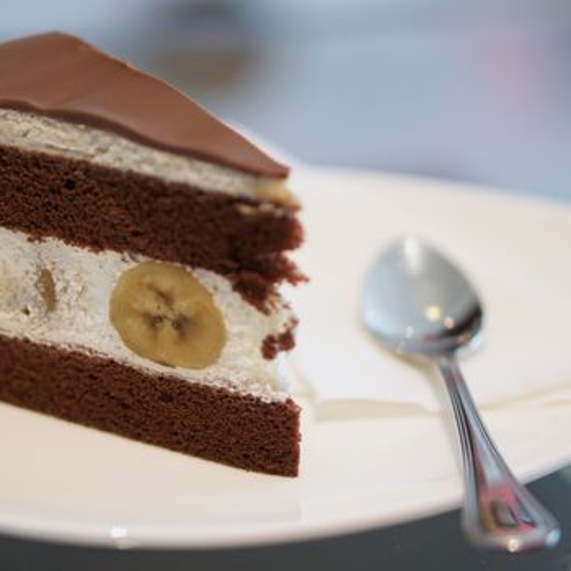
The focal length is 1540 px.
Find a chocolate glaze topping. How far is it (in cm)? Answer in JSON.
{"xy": [79, 95], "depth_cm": 34.0}
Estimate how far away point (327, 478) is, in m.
0.33
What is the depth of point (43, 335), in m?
0.36
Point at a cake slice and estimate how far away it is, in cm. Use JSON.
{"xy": [84, 248], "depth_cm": 34.5}
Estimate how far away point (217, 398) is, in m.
0.34
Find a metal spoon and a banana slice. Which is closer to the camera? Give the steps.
Metal spoon: at (434, 333), depth: about 38.0 cm
Banana slice: at (167, 315), depth: about 33.8 cm
Comparison: 33.8 < 38.0
Closer: banana slice
